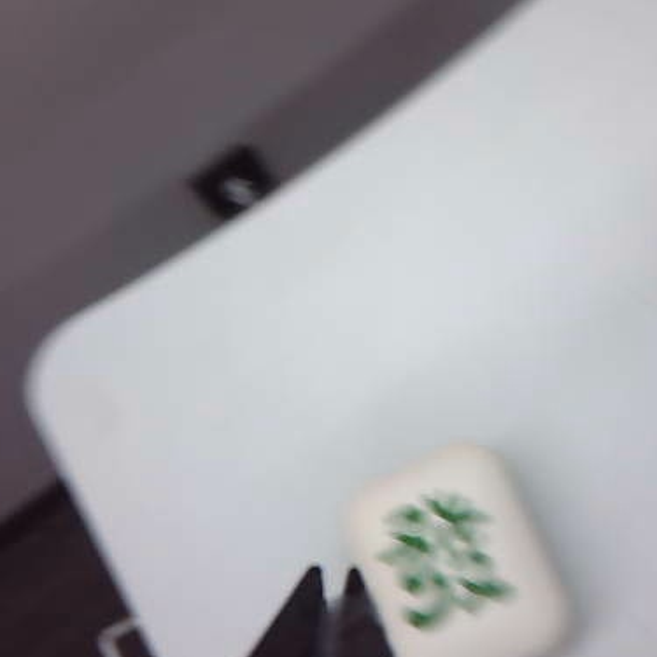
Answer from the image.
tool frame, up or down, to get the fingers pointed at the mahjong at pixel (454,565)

down

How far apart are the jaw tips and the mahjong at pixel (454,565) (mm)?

283

